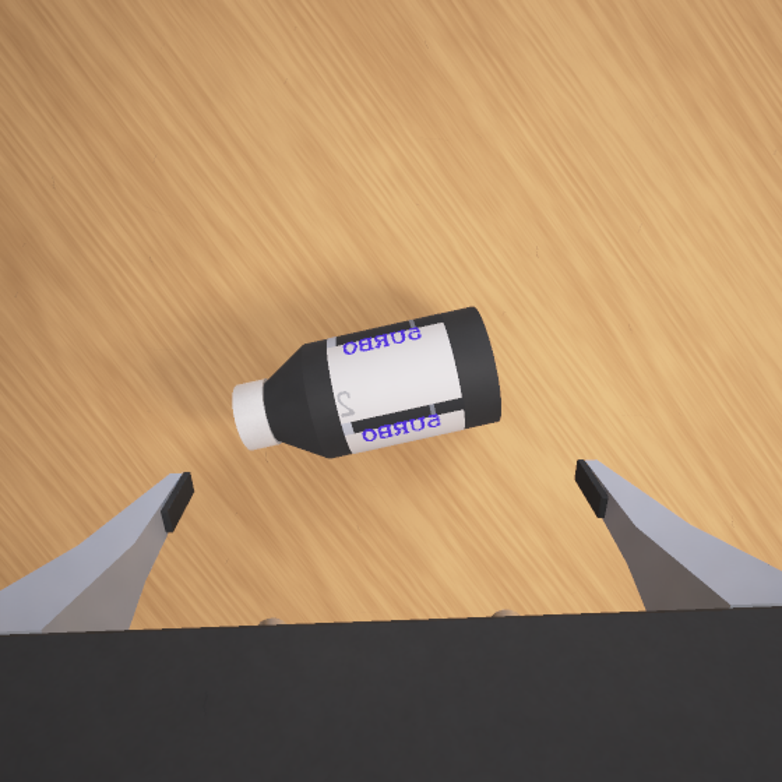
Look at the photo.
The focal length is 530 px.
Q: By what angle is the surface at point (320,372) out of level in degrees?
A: 29°.
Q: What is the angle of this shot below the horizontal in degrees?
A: 86°.
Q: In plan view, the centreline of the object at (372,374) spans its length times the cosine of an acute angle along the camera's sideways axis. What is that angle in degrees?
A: 13°.
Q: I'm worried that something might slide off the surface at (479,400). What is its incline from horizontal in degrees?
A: 29°.
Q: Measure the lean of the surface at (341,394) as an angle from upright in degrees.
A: 85°.
